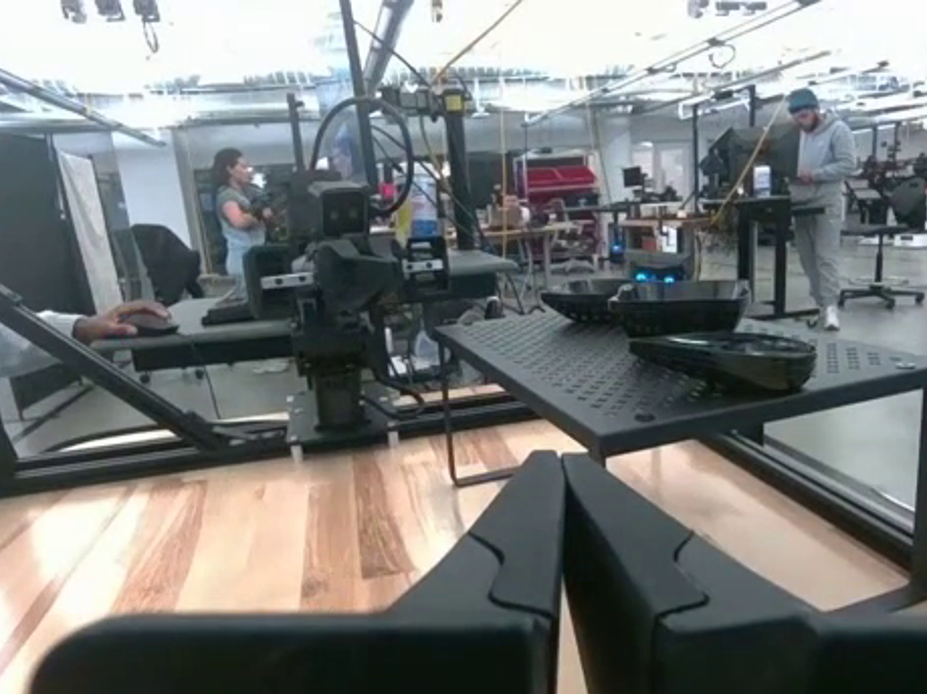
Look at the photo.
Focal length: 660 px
The side offset from the fingertips to the glossy black roundish dish at x=695, y=305 works out to 12.0 centimeters right.
The forward offset of the black perforated stand at x=625, y=404 from the gripper's fingertips along the gripper's axis is 23.8 centimeters.
Compared with the fingertips, the black perforated stand at x=625, y=404 sits off to the side by 5.7 centimeters right.
